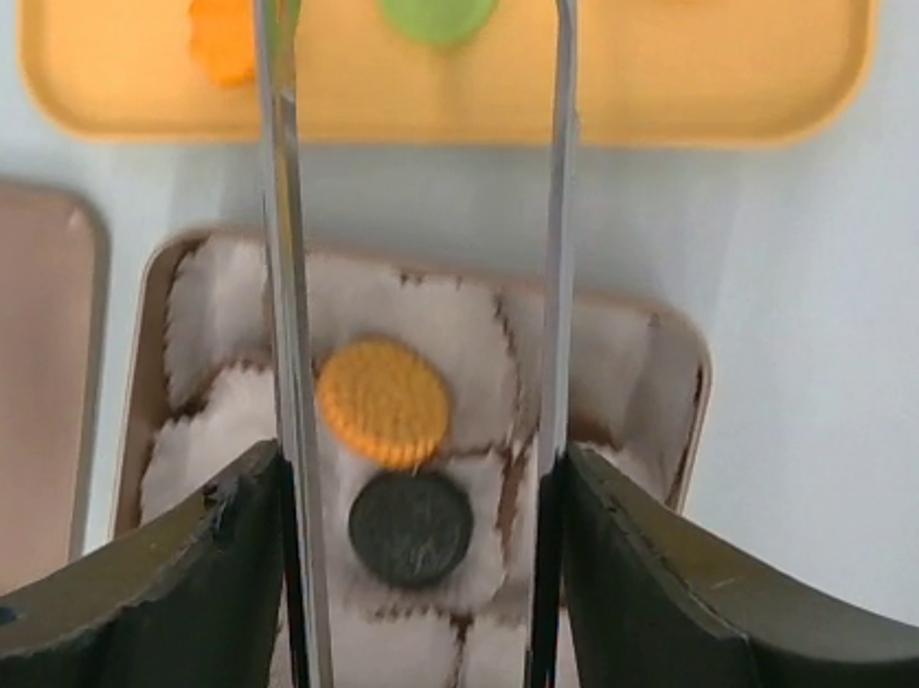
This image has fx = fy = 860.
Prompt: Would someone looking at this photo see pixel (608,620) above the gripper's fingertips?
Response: No.

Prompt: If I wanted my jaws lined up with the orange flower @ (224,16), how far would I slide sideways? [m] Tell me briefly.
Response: For the orange flower @ (224,16): 0.07m left.

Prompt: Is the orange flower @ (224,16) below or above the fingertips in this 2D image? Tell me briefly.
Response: In the 2D image, the orange flower @ (224,16) is above the fingertips.

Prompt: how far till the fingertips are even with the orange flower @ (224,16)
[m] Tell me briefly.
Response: The orange flower @ (224,16): 0.21m.

